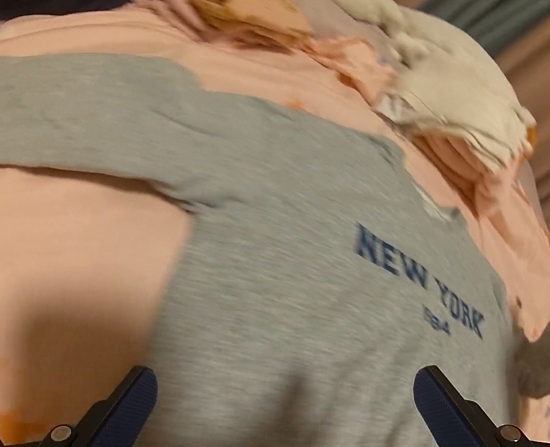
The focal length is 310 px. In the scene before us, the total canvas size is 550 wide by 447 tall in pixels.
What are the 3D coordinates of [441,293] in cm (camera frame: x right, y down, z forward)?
(17.3, 6.7, 27.9)

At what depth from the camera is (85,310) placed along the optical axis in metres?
0.125

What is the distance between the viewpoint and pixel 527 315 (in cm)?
41.9

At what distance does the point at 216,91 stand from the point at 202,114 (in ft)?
0.143

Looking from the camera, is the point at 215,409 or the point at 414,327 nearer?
the point at 215,409

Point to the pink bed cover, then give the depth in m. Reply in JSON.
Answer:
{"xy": [40, 262], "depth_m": 0.123}

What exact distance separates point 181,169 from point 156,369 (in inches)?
4.72

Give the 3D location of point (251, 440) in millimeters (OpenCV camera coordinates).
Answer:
(-13, 104, 122)

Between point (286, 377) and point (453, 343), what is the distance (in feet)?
0.655

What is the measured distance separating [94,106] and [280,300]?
0.194m

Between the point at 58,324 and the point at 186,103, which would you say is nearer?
the point at 58,324

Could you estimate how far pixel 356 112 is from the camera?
1.284 ft

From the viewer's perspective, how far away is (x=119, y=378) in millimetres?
116

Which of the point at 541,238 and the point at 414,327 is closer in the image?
the point at 414,327

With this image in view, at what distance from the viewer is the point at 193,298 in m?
0.153

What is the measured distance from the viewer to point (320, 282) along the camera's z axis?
203 millimetres

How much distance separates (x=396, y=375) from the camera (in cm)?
18.9

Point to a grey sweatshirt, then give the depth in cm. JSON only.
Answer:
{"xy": [289, 262], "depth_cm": 19.9}

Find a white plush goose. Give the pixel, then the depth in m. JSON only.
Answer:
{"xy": [432, 53], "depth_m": 0.504}

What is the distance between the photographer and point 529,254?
0.524 m
